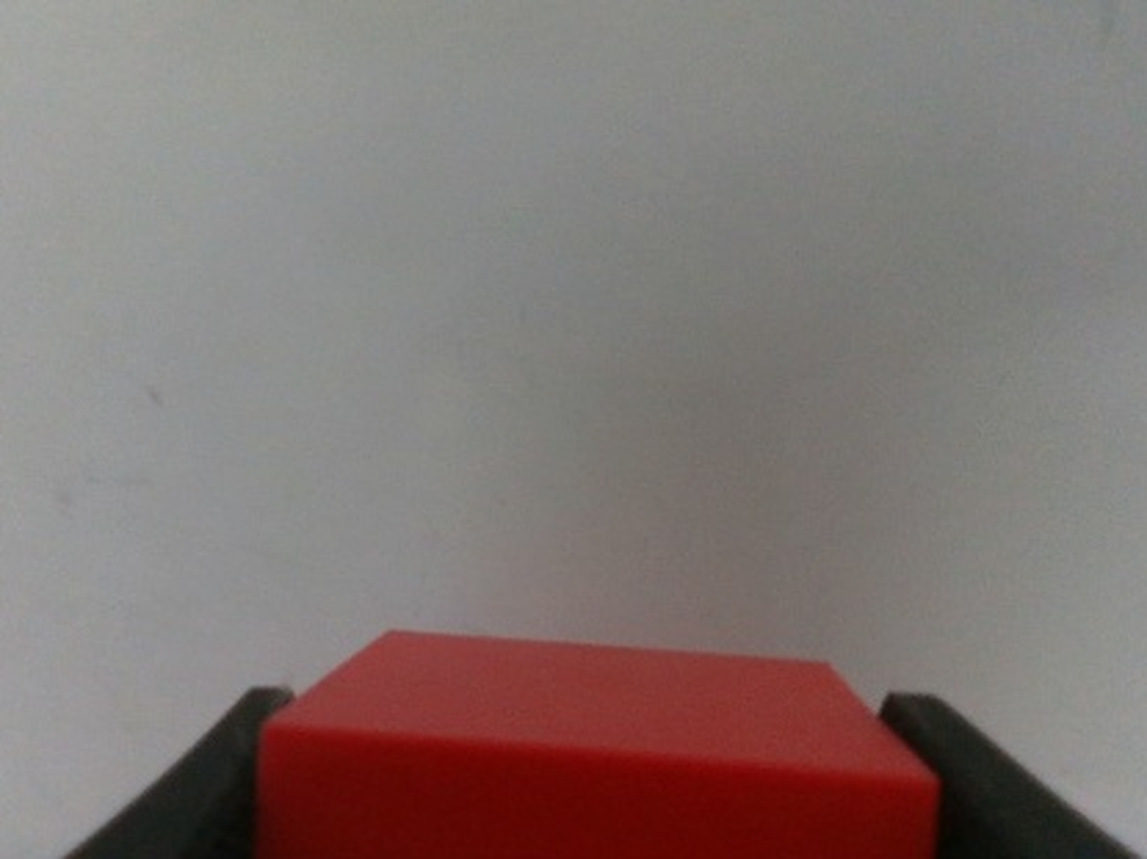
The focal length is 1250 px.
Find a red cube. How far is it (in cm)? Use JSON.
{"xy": [532, 794], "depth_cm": 9.3}
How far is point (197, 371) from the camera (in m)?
0.178
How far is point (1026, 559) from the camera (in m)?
0.169
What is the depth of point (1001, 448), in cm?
17.0
